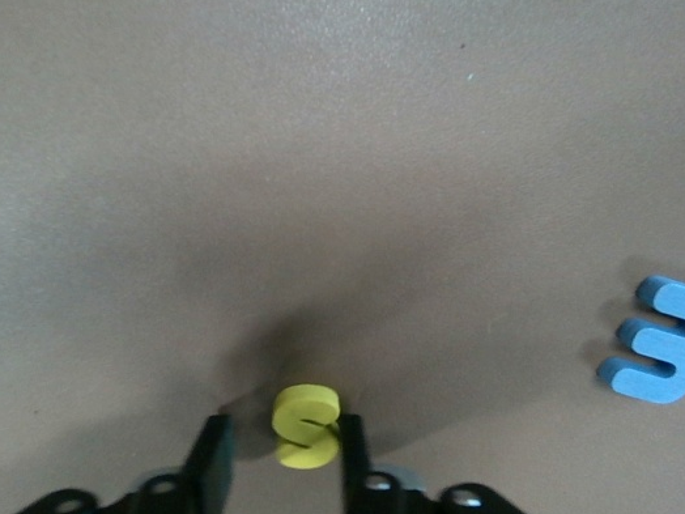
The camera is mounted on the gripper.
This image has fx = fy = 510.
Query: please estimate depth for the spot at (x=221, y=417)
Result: It's roughly 155 mm from the lens.
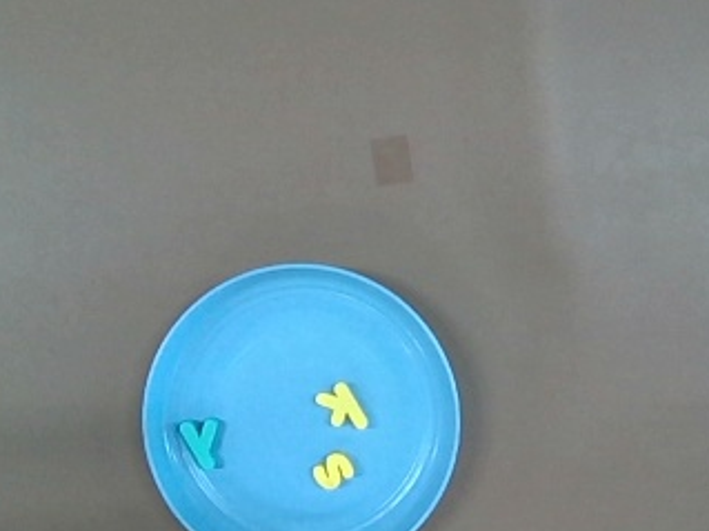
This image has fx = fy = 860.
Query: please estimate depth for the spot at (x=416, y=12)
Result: It's roughly 557 mm from the lens.
